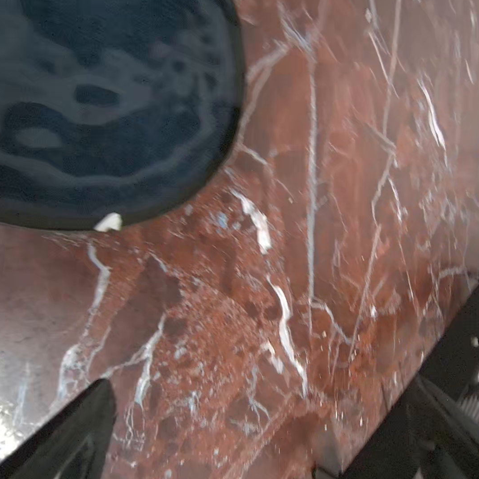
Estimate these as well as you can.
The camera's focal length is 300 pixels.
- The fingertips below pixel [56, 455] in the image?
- No.
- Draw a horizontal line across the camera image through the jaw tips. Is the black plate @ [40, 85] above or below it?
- Above.
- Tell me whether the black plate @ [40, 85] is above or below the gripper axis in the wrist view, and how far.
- Up 3.1 inches.
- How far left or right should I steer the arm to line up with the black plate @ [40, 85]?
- Left 4.1 inches.
